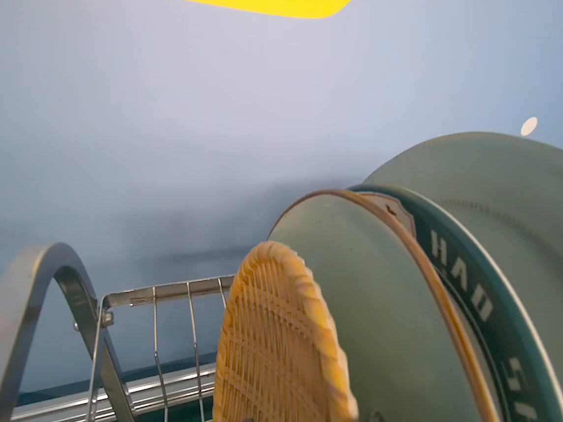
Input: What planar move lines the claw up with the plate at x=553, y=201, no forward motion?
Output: Right: 9.2 cm / up: 4.2 cm.
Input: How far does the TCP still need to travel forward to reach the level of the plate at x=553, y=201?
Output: Approximately 5.4 cm.
